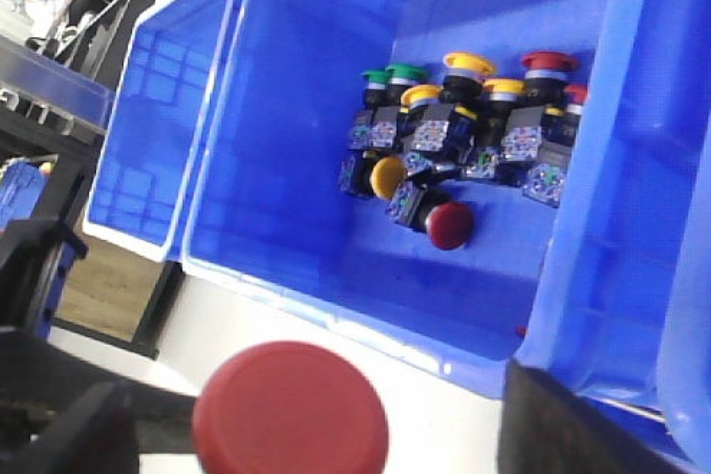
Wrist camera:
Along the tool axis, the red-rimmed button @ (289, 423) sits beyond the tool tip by 0.02 m.
